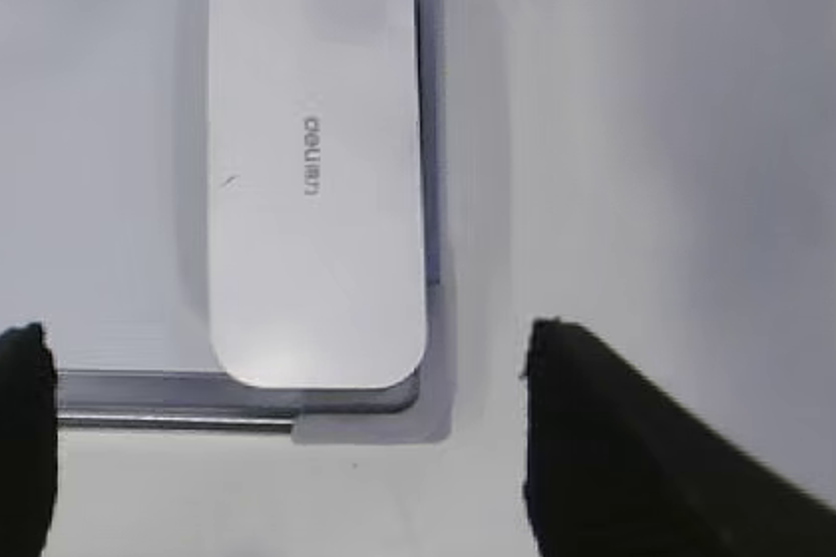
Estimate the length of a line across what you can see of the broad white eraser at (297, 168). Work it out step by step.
Real size ≈ 6.0 cm
Edge pixels: (209, 171), (418, 165)
Size in pixels = sqrt((418 - 209)^2 + (171 - 165)^2) = 209 px
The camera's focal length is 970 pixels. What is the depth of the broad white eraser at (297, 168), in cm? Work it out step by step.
Depth = focal length * real size / size in pixels = 970 * 6.0 / 209 = 27.8 cm
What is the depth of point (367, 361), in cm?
27.2
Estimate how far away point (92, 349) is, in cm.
30.9
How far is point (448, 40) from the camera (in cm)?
32.2
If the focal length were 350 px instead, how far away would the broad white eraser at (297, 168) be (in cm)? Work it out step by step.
Depth = focal length * real size / size in pixels = 350 * 6.0 / 209 = 10.0 cm
